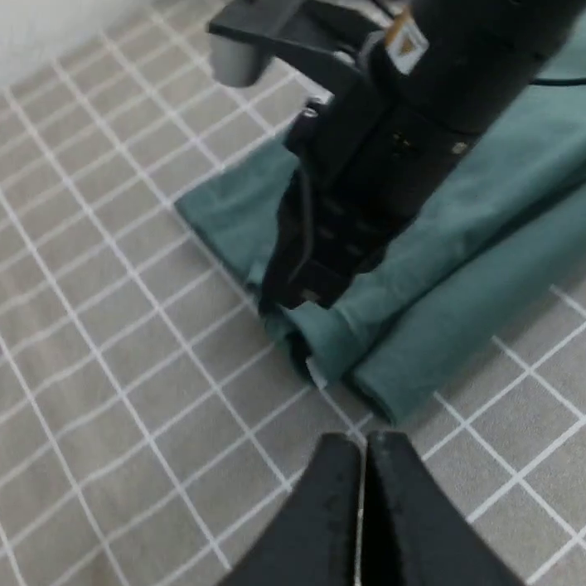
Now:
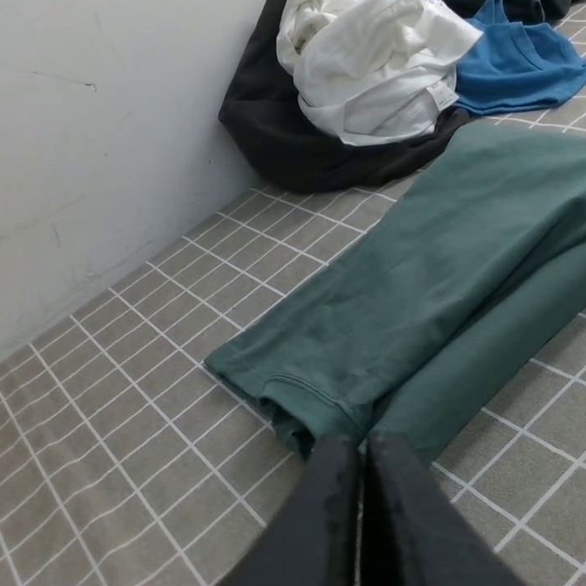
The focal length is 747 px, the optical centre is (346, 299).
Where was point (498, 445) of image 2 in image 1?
[502, 382]
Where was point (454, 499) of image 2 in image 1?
[449, 437]
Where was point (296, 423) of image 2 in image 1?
[289, 324]
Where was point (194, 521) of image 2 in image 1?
[163, 404]
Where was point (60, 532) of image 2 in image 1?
[9, 389]
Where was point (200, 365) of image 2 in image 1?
[170, 205]
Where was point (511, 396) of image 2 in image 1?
[522, 324]
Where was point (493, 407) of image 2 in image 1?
[502, 335]
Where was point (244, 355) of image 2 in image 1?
[225, 209]
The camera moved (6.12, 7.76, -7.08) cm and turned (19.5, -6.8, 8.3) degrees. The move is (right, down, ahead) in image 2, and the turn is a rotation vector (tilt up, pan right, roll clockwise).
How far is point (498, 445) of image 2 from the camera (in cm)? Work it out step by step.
In image 1: (502, 382)
Lens distortion: small
Corrected for the turn = (502, 382) rotated by (-19.5, 6.8, -8.3) degrees = (651, 633)
Parallax in y = 633 - 445 = 188 px
Pixels from centre = 633 - 299 = 334 px
Depth = (focal length * move down - pixels from centre * move ahead) / parallax = (747 * 7.76 - 334 * (-7.08)) / 188 = (5796.72 - (-2364.72)) / 188 = 8161.44 / 188 = 43.4 cm
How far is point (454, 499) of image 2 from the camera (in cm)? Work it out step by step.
In image 1: (449, 437)
Lens distortion: small
Corrected for the turn = (449, 437) rotated by (-19.5, 6.8, -8.3) degrees = (605, 710)
Parallax in y = 710 - 499 = 211 px
Pixels from centre = 710 - 299 = 411 px
Depth = (focal length * move down - pixels from centre * move ahead) / parallax = (747 * 7.76 - 411 * (-7.08)) / 211 = (5796.72 - (-2909.88)) / 211 = 8706.6 / 211 = 41.3 cm
